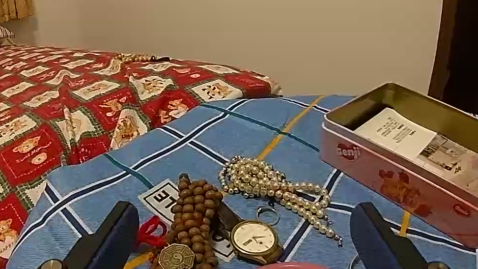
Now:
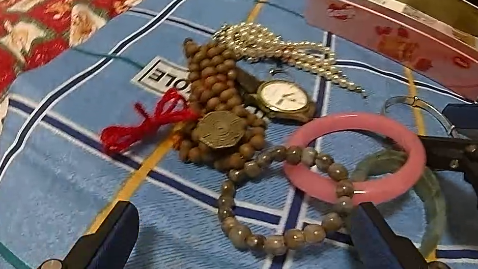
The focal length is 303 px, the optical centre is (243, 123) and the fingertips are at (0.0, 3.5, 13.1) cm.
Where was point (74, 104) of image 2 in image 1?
[88, 206]
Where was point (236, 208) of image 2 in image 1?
out of view
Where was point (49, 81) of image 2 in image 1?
[77, 180]
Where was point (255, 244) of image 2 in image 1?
out of view
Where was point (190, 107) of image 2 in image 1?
[167, 233]
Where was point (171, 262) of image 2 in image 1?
out of view
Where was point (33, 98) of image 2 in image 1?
[60, 191]
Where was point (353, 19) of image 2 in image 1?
[359, 160]
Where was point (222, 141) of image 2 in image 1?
out of view
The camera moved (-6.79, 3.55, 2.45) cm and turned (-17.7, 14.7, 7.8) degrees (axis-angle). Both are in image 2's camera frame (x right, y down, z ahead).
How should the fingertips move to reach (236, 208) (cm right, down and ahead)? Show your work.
Same point in image 1: out of view, so can't triangulate
Depth ≈ 14.5 cm
Right of the camera = (x - centre x) * depth / focal length = (236 - 243) * 14.5 / 303 = -0.3 cm
Down from the camera = (y - centre y) * depth / focal length = (208 - 123) * 14.5 / 303 = 4.1 cm
Offset = (right, down, depth) - fingertips = (-0.3, 4.1, 14.5) - (0.0, 3.5, 13.1) = (-0.3, 0.6, 1.4) cm
Is that point where the fingertips would close? maybe
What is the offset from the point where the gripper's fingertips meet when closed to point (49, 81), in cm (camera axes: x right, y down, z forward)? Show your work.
Same point in image 1: (77, 180)
Lens distortion: large, but it mostly cancels out here
With the camera's turn undone = (77, 180) rotated by (17.7, -14.7, -7.8) degrees = (-32, 119)
Shift in x = -32 - 49 = -81 px
Pixels from centre = -32 - 243 = -275 px
Depth = (focal length * move right - pixels from centre * move ahead) / shift = (303 * (-6.79) - (-275) * 2.45) / (-81) = (-2057.37 - (-673.75)) / (-81) = -1383.62 / (-81) = 17.1 cm
Right of the camera ≈ -12.9 cm
Down from the camera ≈ -2.8 cm
Offset = (right, down, depth) - fingertips = (-12.9, -2.8, 17.1) - (0.0, 3.5, 13.1) = (-12.9, -6.3, 4.0) cm
Is that point where the fingertips would close? no
